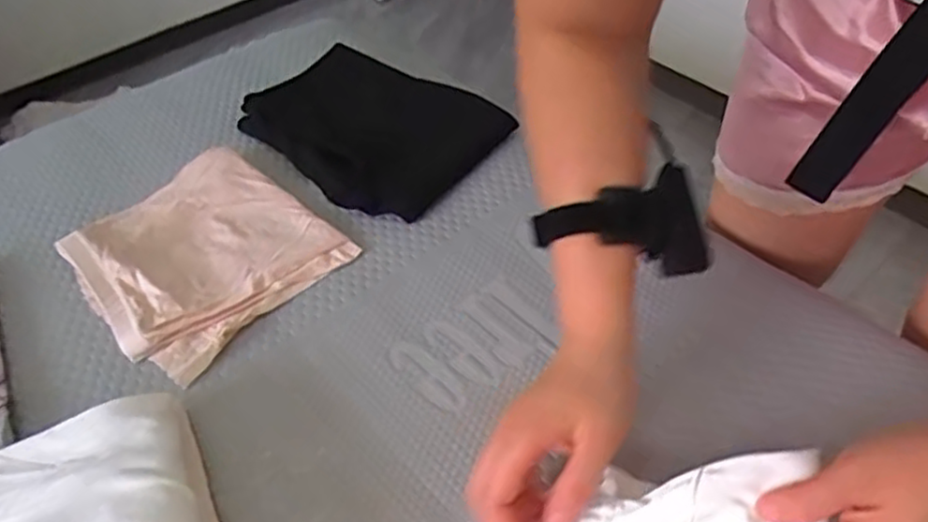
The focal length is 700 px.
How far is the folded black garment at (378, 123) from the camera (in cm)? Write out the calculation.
Edge pixels: (247, 94), (468, 175)
Real span ~ 25.7 cm
Span in pixels = sqrt((468 - 247)**2 + (175 - 94)**2) = 235 px
Distance from the camera = focal length * real span / span in pixels = 700 * 25.7 / 235 = 76.6 cm
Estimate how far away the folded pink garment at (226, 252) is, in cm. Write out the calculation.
Edge pixels: (121, 351), (308, 209)
Real span ~ 21.4 cm
Span in pixels = sqrt((308 - 121)**2 + (351 - 209)**2) = 235 px
Distance from the camera = focal length * real span / span in pixels = 700 * 21.4 / 235 = 63.7 cm
